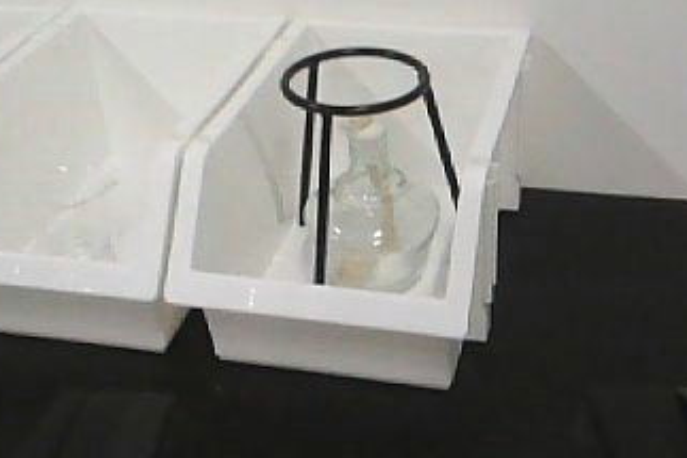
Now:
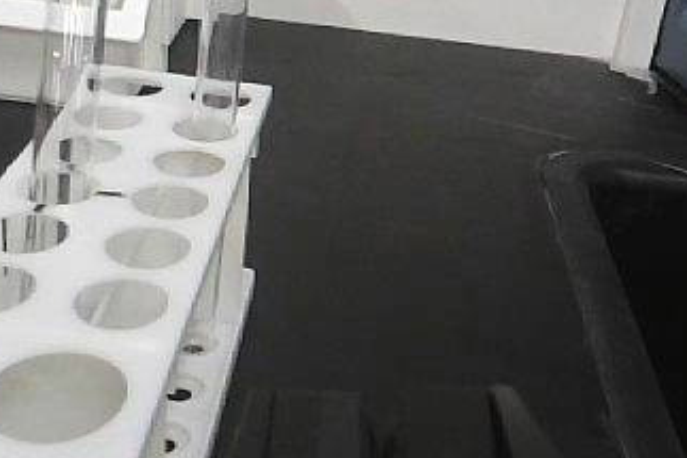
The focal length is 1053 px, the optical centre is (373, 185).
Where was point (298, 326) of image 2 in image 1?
out of view
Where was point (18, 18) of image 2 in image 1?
[332, 311]
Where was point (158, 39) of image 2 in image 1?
[480, 296]
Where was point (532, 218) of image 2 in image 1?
out of view
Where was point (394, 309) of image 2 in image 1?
out of view
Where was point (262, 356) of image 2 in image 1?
out of view
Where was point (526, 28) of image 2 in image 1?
out of view
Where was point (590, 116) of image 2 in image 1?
out of view
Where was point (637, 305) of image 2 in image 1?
out of view
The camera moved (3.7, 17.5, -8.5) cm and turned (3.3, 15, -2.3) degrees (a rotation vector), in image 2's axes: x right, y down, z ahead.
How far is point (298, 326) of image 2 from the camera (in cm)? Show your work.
Same point in image 1: out of view, so can't triangulate
Depth ≈ 44.4 cm
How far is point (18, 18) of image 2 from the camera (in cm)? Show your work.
Same point in image 1: (332, 311)
Lens distortion: small
Without the rotation = (332, 311) rotated by (-3.3, -15, 2.3) degrees = (38, 373)
Disparity in y = 373 - 18 = 355 px
Pixels from centre = 373 - 185 = 188 px
Depth = (focal length × move down - pixels from centre × move ahead) / disparity = (1053 × 17.5 - 188 × (-8.5)) / 355 = (18427.5 - (-1598)) / 355 = 20025.5 / 355 = 56.4 cm
